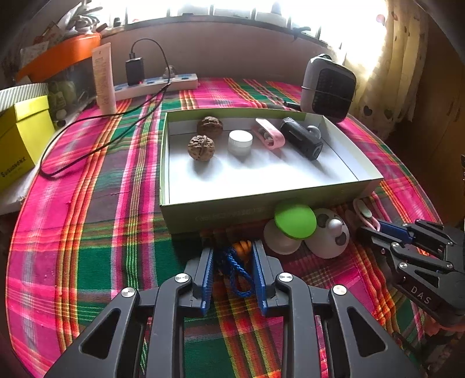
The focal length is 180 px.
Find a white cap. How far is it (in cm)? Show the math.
Pixel: (239, 142)
Opposite edges: (228, 140), (251, 143)
Size in the image = √((251 - 228)² + (143 - 140)²) = 23 px
Physical size ≈ 2.6 cm
Depth = focal length × physical size / size in the image = 180 × 2.6 / 23 = 20.3 cm
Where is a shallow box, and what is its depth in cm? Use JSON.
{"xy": [202, 203], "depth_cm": 11.2}
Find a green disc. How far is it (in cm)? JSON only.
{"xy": [294, 218], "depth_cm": 12.0}
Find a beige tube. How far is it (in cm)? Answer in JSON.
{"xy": [109, 97], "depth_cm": 23.3}
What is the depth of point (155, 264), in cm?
11.7
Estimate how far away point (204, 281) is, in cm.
7.9
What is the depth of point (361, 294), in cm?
11.0
